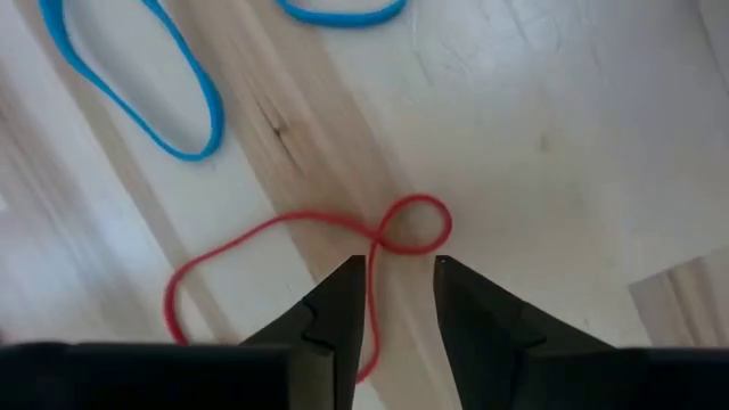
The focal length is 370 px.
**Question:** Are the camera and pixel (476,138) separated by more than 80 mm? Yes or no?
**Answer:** Yes

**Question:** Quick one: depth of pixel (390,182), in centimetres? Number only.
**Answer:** 11.6

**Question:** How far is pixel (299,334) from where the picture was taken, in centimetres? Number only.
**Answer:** 6.0

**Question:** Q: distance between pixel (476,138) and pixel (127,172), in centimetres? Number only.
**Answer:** 11.5

